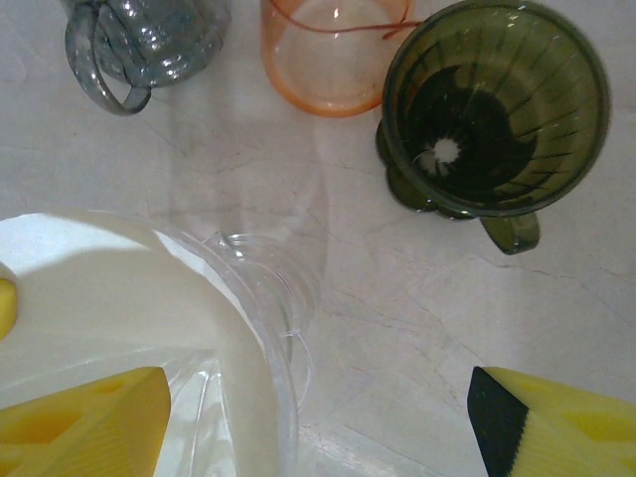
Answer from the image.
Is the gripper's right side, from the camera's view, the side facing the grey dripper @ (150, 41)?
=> no
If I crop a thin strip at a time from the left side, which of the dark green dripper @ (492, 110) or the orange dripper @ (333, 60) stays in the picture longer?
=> the dark green dripper
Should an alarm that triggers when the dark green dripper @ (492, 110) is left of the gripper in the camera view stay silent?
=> yes
